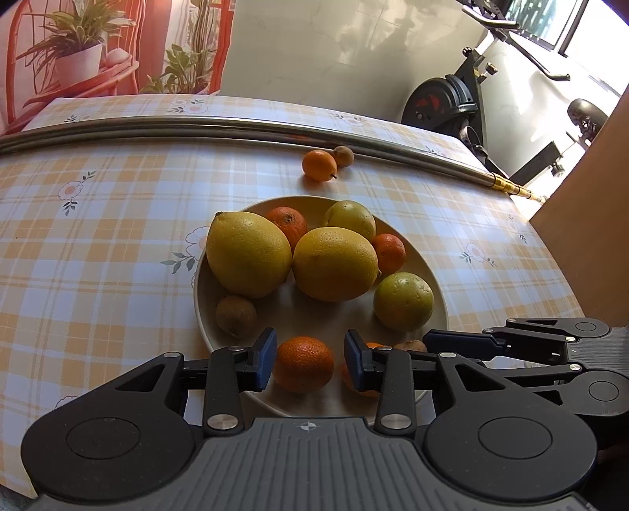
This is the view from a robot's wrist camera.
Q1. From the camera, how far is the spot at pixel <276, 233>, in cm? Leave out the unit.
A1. 19

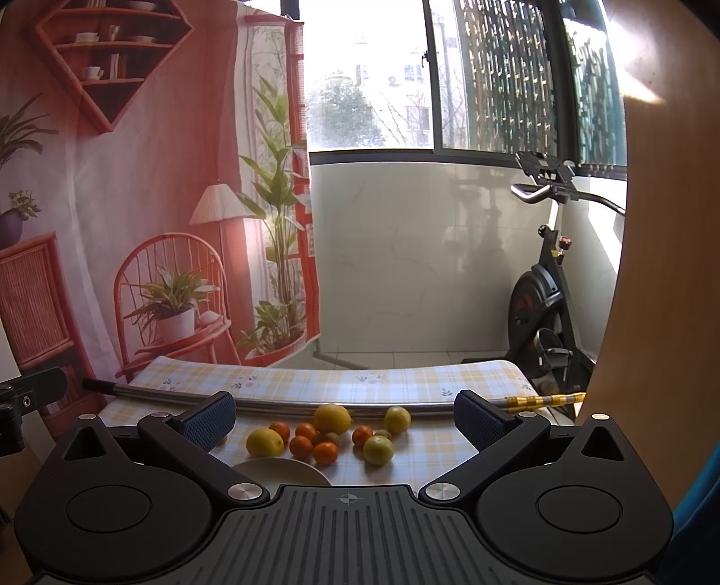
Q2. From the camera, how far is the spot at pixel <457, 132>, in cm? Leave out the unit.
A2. 148

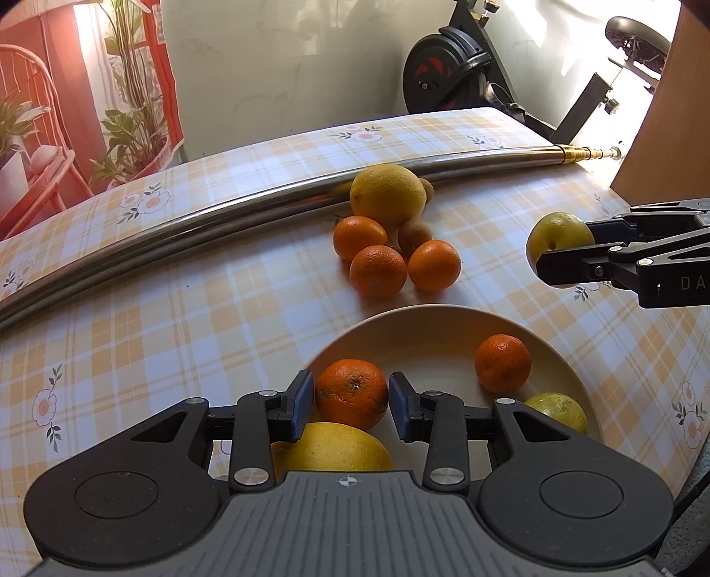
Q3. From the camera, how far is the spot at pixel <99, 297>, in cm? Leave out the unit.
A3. 22

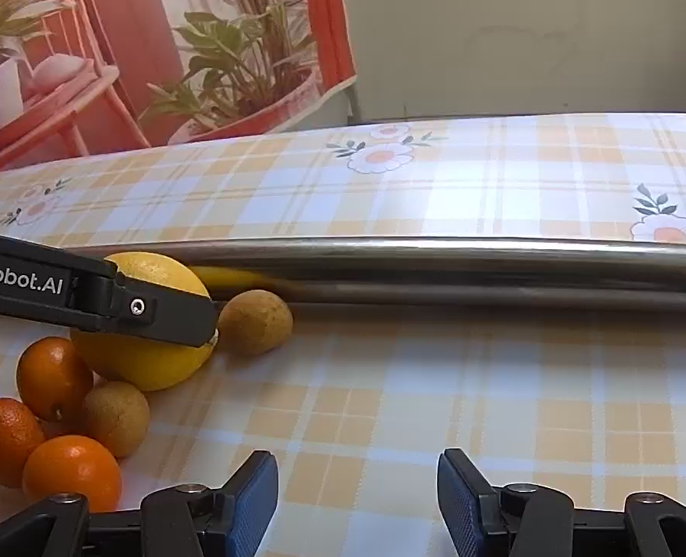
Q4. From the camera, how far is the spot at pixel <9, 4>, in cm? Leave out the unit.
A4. 63

